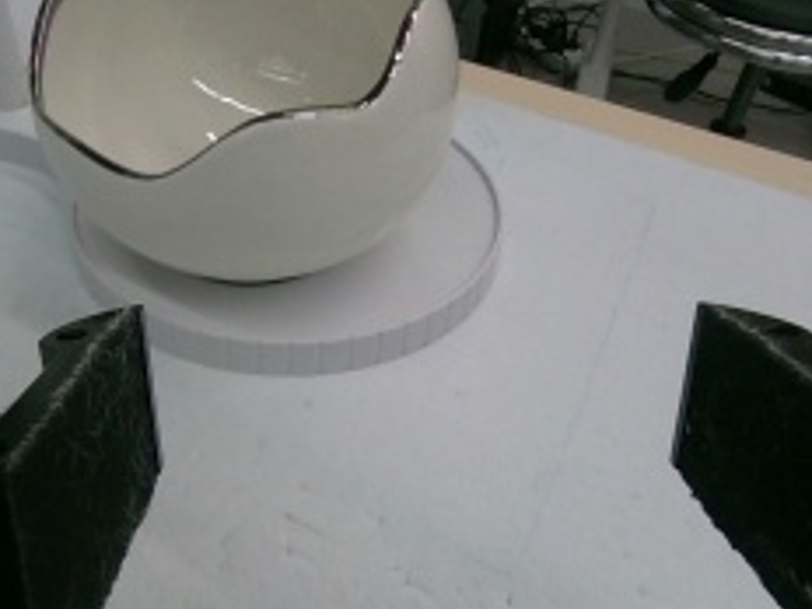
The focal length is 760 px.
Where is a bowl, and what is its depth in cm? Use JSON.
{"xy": [239, 134], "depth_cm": 19.0}
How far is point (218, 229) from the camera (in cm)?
21.4
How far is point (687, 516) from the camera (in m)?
0.23
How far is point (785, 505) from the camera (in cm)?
8.8
